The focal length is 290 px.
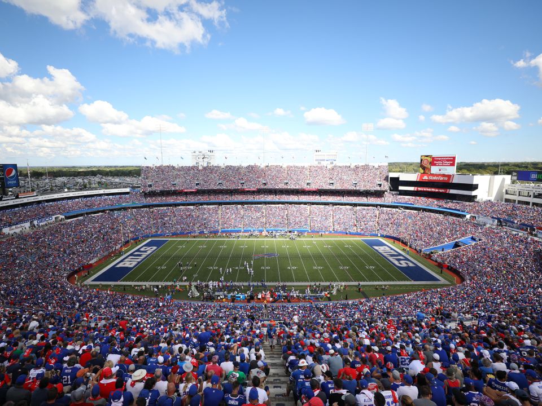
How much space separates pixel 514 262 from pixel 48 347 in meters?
27.8

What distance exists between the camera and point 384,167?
50.0 metres

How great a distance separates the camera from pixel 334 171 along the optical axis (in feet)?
168

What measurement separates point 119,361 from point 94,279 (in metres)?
21.4

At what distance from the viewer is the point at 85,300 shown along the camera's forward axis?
611 inches

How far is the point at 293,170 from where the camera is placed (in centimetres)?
5171

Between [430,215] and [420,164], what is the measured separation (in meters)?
11.2

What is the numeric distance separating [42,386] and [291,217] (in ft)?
133

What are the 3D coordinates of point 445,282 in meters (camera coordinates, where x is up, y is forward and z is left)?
(-6.26, 23.63, -13.76)

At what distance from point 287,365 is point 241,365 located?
4.22ft

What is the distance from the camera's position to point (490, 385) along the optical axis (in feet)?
15.4

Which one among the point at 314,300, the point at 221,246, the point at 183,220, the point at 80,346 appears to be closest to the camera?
the point at 80,346

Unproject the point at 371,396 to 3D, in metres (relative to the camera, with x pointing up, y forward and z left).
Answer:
(-2.54, 3.89, -1.32)

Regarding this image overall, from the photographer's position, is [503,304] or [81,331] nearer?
[81,331]

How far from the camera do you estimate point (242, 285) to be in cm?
2225

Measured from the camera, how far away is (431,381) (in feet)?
15.3

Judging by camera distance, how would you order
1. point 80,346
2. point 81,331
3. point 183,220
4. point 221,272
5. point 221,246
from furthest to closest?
1. point 183,220
2. point 221,246
3. point 221,272
4. point 81,331
5. point 80,346

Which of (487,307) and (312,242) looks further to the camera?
(312,242)

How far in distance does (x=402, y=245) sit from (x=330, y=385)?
112 ft

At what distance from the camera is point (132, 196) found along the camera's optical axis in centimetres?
4590

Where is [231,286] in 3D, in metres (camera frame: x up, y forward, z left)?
(-6.30, 21.98, 3.00)

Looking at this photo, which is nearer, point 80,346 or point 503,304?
point 80,346

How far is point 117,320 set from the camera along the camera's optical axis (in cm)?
1115
